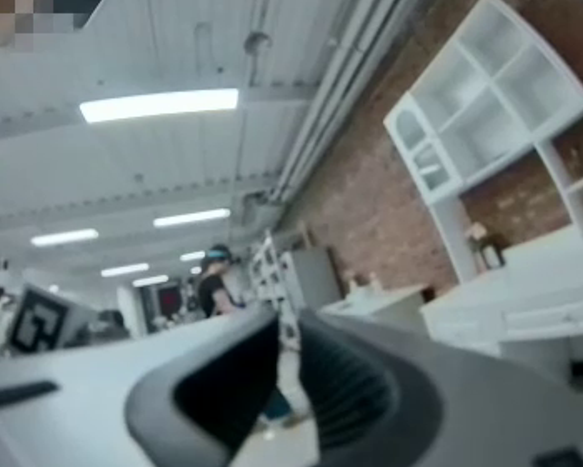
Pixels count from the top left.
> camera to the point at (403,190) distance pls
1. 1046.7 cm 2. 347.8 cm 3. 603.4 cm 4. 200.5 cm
4. 200.5 cm
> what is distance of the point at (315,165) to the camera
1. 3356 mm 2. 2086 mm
1. 3356 mm
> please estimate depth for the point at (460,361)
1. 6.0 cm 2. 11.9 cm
1. 6.0 cm
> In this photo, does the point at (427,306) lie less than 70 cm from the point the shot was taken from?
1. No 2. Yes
1. No
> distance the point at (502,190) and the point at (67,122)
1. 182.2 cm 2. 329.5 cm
2. 329.5 cm
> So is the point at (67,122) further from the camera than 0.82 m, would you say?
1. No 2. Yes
2. Yes
